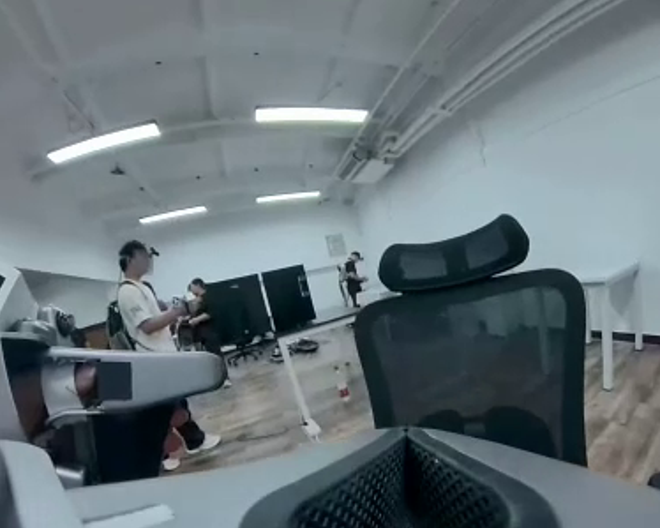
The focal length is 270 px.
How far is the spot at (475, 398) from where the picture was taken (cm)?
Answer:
Around 44.3 cm.
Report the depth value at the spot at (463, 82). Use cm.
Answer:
Approximately 226.5 cm.
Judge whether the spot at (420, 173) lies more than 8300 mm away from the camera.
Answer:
no
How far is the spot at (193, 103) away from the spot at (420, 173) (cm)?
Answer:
Estimated: 341.6 cm.
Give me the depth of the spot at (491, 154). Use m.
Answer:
Maybe 2.683 m.
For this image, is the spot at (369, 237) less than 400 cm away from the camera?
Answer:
no
